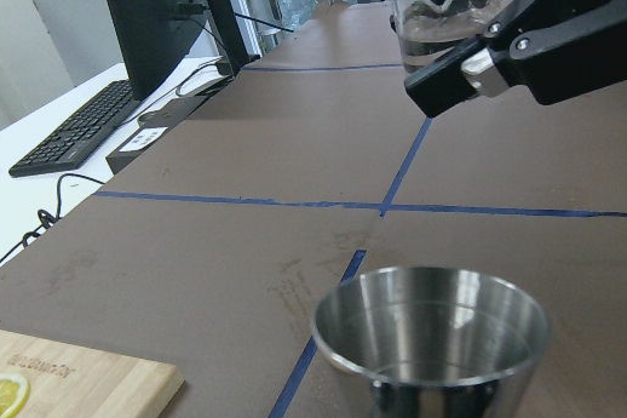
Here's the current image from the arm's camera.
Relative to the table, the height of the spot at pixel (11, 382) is 0.8 in.
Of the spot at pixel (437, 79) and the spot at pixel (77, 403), the spot at pixel (437, 79) is higher.
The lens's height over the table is 12.5 in.
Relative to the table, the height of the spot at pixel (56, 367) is 0.7 in.
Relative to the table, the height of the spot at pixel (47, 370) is 0.7 in.
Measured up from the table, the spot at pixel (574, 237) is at 0.0 in.
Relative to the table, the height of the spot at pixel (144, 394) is 0.7 in.
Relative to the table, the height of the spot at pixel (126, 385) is 0.7 in.
